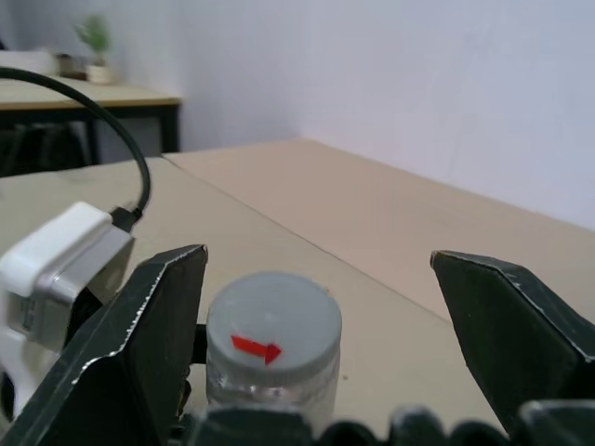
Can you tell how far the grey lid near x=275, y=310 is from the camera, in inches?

5 inches from the camera.

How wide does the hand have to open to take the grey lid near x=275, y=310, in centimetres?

It measures about 5 centimetres.

